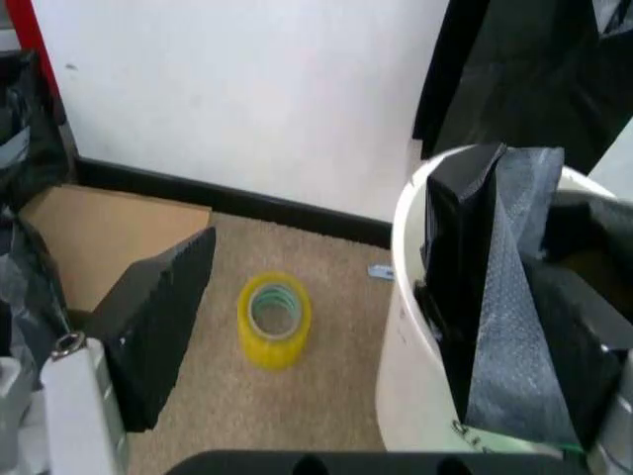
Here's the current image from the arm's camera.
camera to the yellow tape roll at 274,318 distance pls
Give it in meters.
around 0.569 m
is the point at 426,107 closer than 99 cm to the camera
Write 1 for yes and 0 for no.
1
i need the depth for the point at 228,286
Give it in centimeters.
around 58.9 cm
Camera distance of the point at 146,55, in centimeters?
around 52.2 cm
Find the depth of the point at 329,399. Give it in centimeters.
around 51.3 cm
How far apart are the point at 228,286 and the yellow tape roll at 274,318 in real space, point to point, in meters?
around 0.097 m
